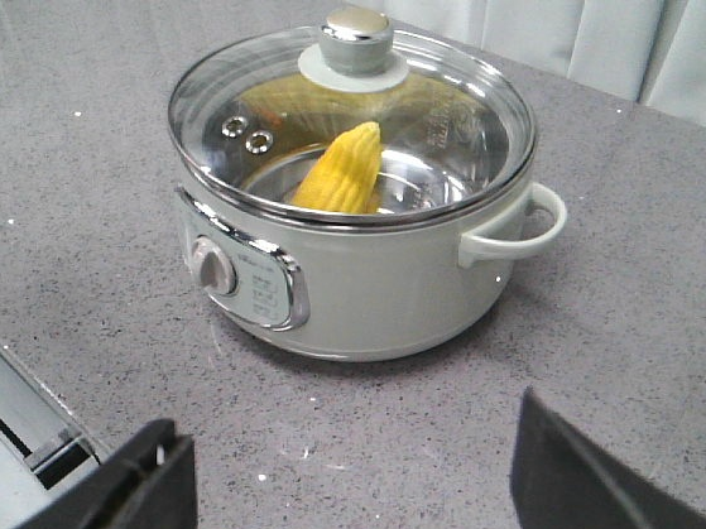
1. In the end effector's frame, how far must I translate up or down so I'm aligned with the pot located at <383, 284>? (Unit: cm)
Down 5.4 centimetres.
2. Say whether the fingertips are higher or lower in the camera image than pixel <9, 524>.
Higher.
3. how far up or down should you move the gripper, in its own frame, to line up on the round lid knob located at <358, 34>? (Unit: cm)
Up 8.2 centimetres.
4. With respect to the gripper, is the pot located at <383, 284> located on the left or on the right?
Right.
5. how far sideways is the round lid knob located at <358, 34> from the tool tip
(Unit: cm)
Right 0.6 centimetres.
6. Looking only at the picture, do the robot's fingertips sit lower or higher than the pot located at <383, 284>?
Lower.
